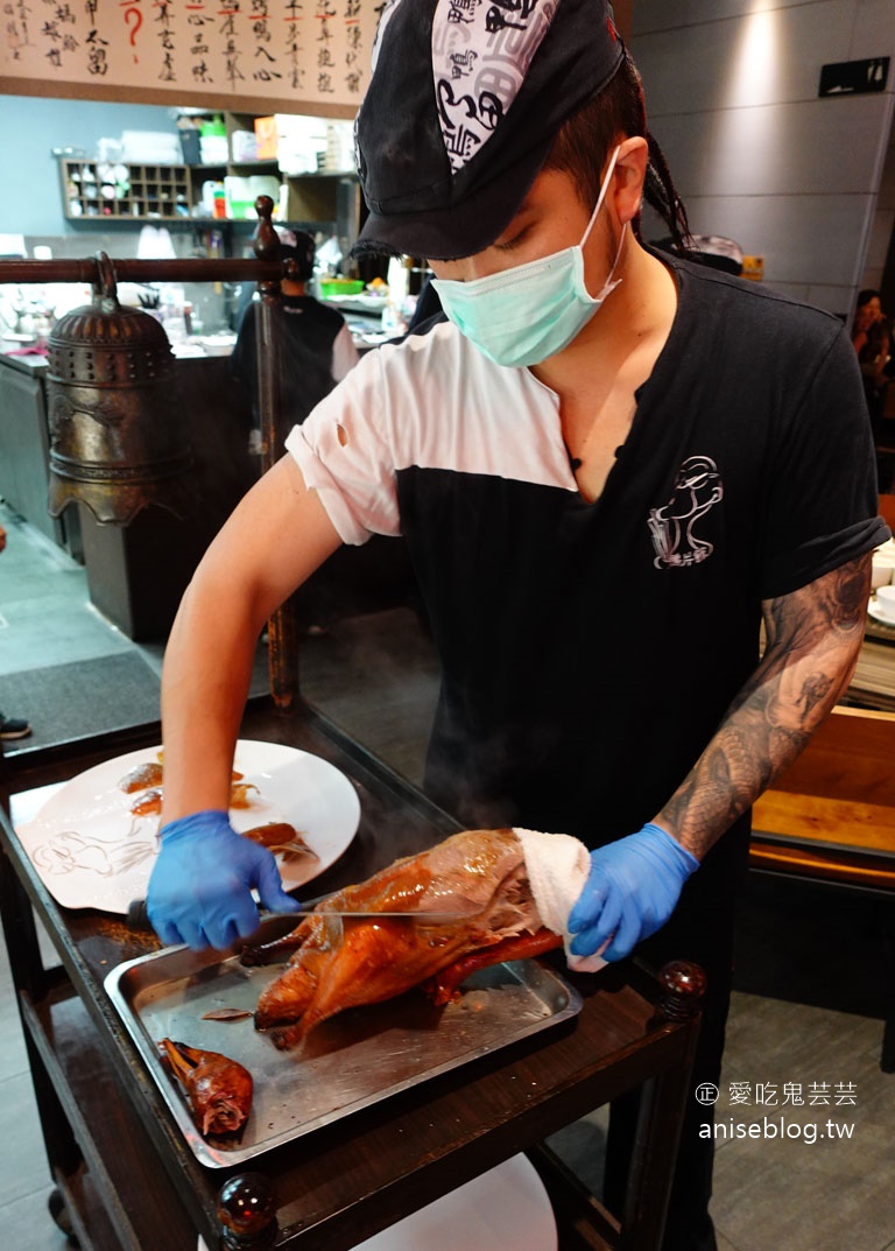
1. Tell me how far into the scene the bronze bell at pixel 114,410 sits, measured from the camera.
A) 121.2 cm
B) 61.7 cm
A) 121.2 cm
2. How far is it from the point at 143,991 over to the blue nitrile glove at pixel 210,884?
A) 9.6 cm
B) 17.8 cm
A) 9.6 cm
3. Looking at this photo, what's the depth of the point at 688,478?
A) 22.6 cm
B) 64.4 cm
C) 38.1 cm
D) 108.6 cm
D) 108.6 cm
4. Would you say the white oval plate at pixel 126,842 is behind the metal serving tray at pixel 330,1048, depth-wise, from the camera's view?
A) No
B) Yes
B) Yes
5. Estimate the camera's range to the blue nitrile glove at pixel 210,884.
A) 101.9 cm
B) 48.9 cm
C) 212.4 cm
A) 101.9 cm
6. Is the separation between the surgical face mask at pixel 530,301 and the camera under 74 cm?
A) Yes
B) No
B) No
